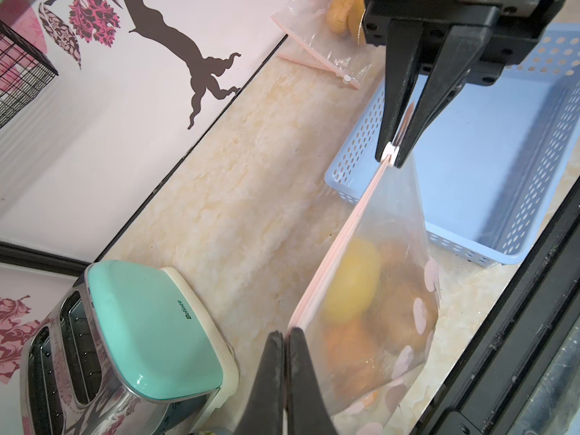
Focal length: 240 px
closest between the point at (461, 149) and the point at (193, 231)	point at (461, 149)
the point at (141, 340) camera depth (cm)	30.9
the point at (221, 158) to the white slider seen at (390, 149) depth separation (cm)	44.7
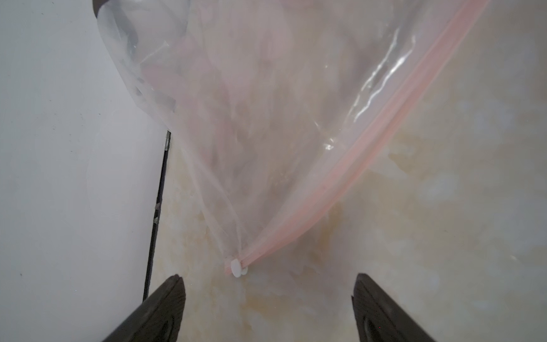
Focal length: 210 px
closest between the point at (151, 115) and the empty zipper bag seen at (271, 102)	empty zipper bag seen at (271, 102)
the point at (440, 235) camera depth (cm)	11.1
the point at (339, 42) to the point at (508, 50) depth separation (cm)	3.9
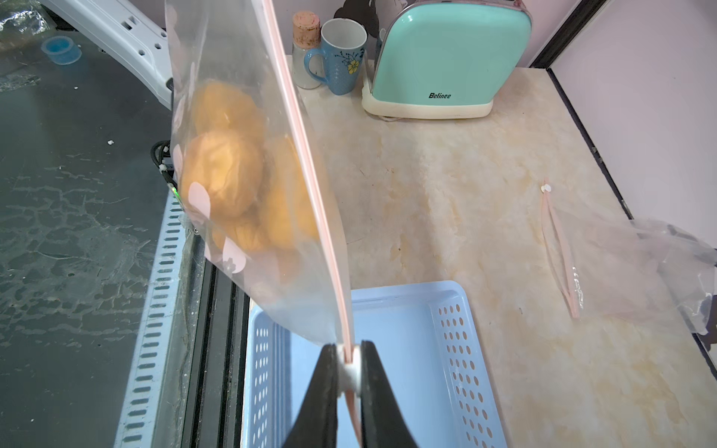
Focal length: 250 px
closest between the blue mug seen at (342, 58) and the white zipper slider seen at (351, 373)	white zipper slider
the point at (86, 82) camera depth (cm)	46.2
